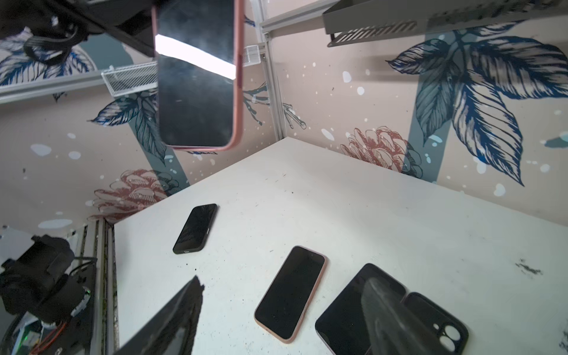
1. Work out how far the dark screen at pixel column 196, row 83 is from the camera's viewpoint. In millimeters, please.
About 149mm.
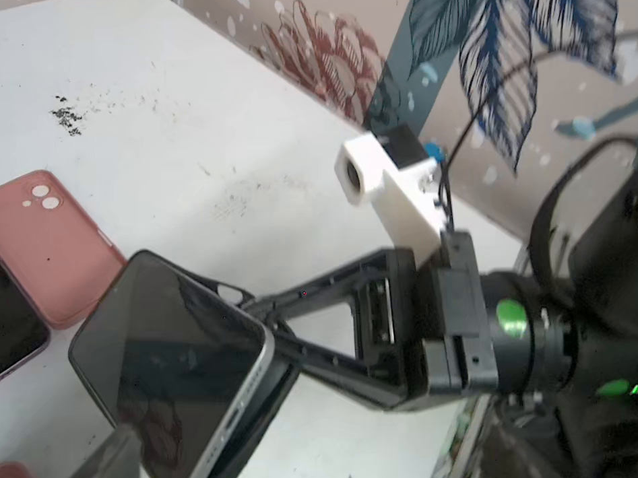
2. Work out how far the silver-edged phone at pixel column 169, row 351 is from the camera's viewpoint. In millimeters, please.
About 211mm.
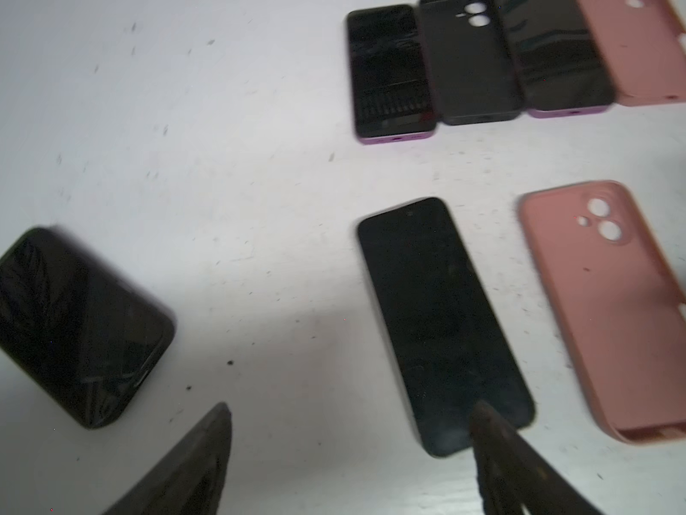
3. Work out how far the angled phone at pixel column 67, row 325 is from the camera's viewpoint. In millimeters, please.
About 204mm.
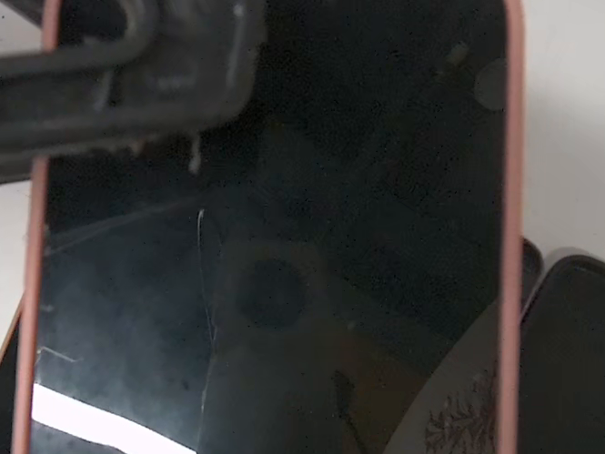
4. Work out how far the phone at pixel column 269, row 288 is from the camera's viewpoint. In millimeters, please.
About 88mm.
